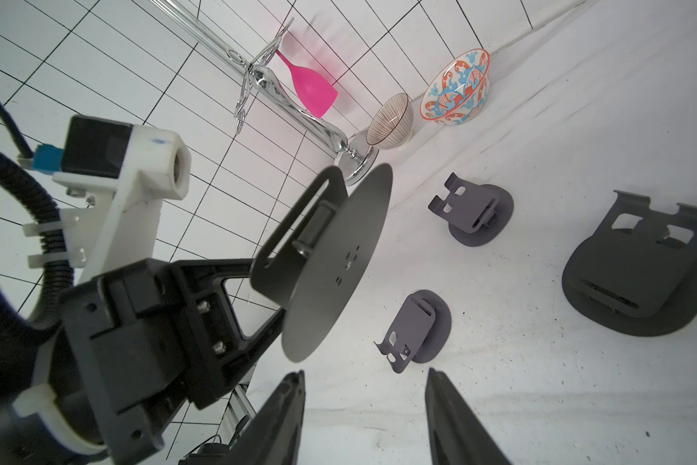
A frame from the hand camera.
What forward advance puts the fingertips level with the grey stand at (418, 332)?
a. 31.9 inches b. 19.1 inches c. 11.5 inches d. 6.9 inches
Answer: d
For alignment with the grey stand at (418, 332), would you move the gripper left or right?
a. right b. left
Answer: a
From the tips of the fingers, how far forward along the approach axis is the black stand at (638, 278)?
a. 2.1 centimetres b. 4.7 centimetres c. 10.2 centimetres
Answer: c
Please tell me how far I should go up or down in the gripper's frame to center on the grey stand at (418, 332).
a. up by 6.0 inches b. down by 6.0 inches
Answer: b
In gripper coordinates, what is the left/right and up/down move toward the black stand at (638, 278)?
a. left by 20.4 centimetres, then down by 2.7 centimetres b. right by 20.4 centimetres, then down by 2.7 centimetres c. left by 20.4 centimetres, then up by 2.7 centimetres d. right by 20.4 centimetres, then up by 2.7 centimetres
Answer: b
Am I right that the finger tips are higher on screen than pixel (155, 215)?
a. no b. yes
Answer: a
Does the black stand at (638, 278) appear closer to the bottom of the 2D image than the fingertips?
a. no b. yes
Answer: a
